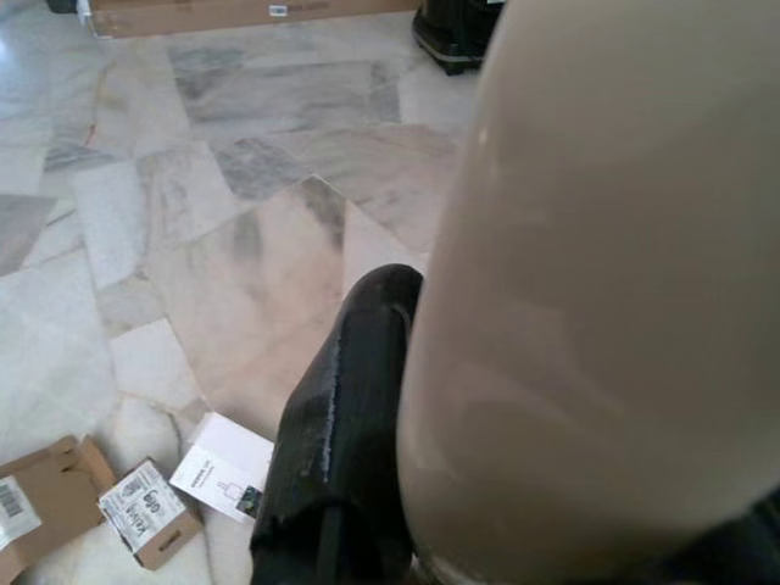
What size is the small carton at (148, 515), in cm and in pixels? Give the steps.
Real size ~ 12.2 cm
Endpoints: (120, 480), (176, 551)
Size in pixels = sqrt((176 - 120)**2 + (551 - 480)**2) = 90 px
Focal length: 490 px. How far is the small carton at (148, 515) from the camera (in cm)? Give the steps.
Distance = focal length * real size / size in pixels = 490 * 12.2 / 90 = 66.4 cm
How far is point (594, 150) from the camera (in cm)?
5.1
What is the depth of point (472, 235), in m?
0.06
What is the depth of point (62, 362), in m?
0.81
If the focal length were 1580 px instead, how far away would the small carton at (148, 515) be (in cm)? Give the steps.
Distance = focal length * real size / size in pixels = 1580 * 12.2 / 90 = 214.2 cm
